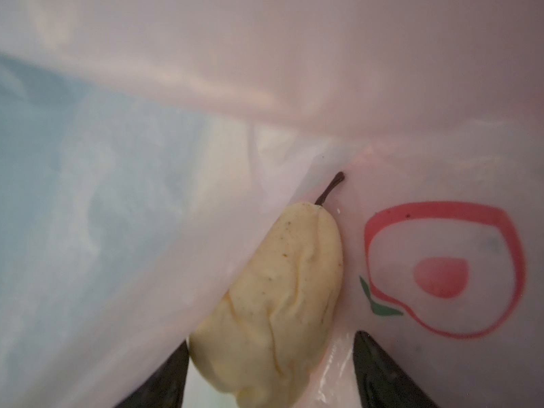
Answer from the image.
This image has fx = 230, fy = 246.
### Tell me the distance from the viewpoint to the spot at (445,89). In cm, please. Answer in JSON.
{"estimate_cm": 9.1}

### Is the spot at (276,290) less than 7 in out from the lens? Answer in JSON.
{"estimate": true}

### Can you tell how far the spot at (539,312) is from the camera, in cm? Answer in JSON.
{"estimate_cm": 6.5}

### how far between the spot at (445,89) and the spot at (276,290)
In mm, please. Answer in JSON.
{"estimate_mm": 99}

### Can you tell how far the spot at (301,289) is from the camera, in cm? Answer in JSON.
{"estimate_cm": 9.3}

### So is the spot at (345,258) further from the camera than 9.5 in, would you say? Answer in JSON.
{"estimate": false}

